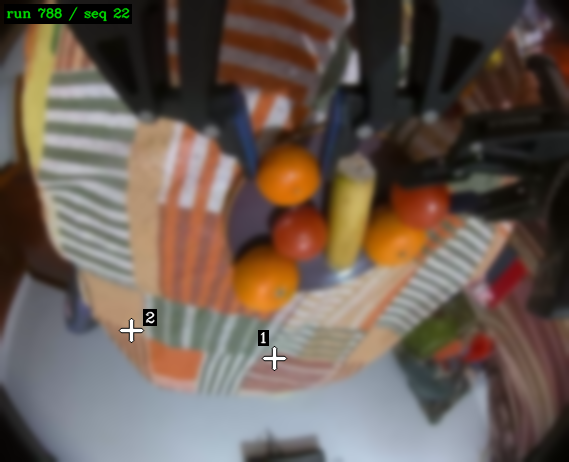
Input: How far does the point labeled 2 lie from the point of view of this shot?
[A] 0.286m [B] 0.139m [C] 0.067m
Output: A
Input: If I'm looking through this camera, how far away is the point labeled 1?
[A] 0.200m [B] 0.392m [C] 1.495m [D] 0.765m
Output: B
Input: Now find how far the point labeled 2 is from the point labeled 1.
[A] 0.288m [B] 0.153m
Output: A
